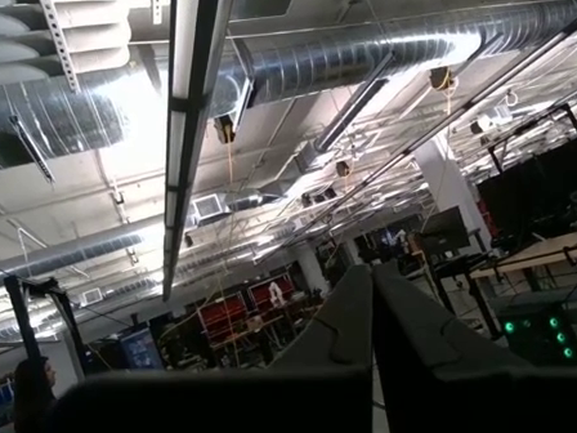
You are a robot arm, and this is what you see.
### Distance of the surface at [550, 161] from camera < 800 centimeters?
Yes.

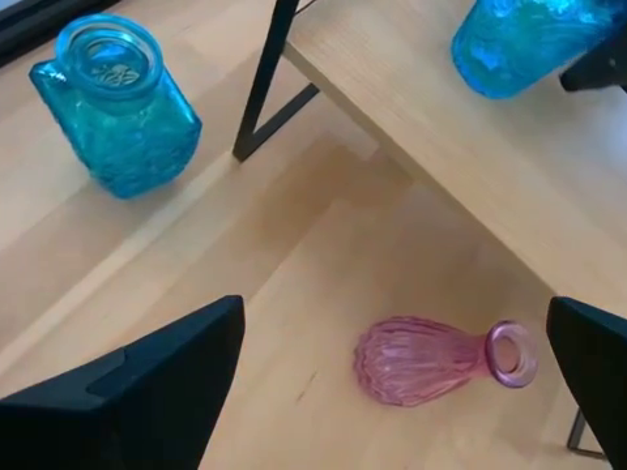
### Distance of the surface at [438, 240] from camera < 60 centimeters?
Yes.

